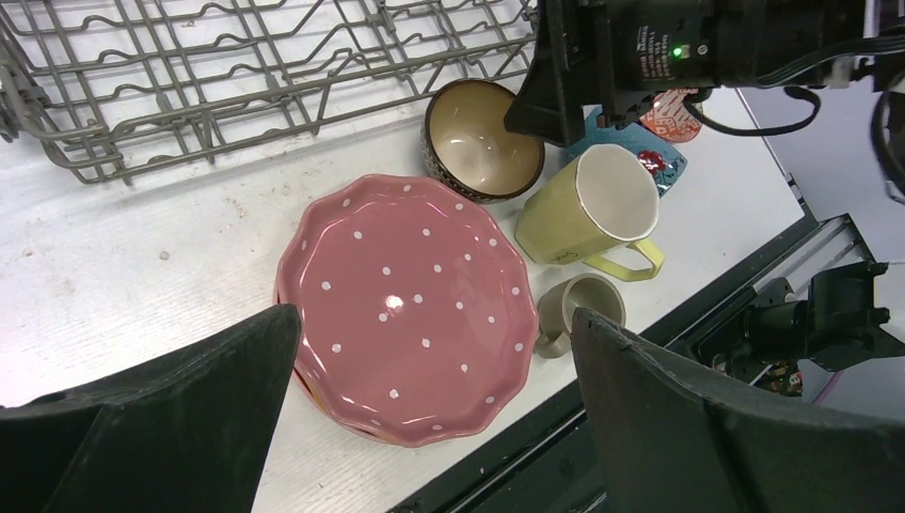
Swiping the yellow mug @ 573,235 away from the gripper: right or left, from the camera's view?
right
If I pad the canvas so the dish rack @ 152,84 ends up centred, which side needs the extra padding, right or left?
left
